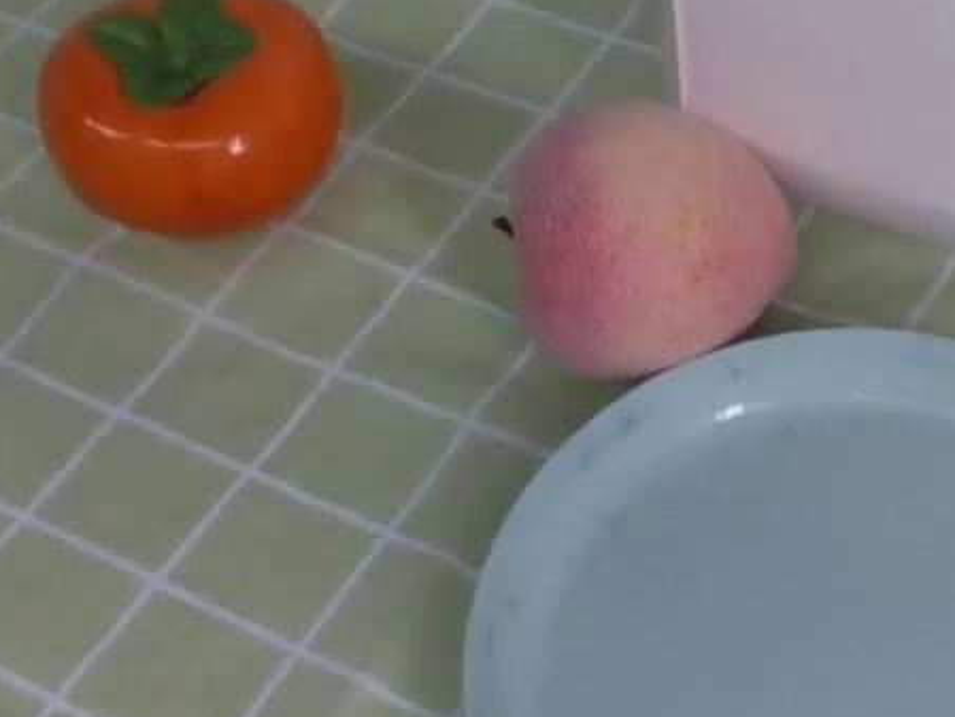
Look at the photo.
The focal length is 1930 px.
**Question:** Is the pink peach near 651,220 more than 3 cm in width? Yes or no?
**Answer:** Yes

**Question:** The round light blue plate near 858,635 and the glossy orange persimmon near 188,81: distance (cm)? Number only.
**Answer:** 25.4

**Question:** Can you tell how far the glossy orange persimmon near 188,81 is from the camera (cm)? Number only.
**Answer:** 56.7

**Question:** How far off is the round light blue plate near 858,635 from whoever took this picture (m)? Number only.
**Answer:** 0.481

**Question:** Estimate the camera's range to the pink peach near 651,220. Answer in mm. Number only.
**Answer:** 495

